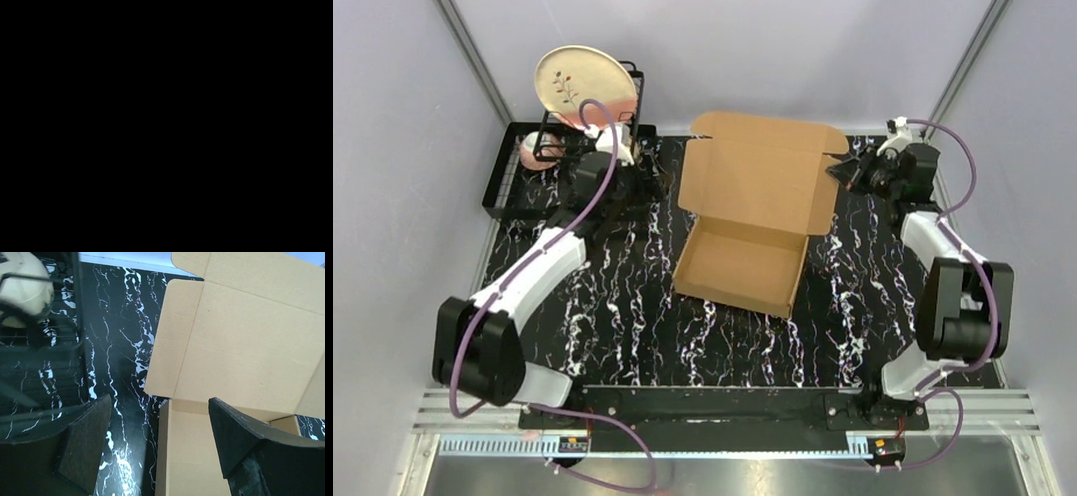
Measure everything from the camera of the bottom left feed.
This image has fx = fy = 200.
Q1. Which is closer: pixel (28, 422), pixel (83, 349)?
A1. pixel (28, 422)

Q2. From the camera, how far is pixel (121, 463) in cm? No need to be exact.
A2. about 32 cm

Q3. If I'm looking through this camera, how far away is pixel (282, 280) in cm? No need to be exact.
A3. about 27 cm

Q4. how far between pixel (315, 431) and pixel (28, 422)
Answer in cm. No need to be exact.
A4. about 65 cm

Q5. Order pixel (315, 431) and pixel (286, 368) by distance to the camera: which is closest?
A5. pixel (286, 368)

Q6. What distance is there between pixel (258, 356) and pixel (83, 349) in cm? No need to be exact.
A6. about 30 cm

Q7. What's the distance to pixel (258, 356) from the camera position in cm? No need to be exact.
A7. about 31 cm

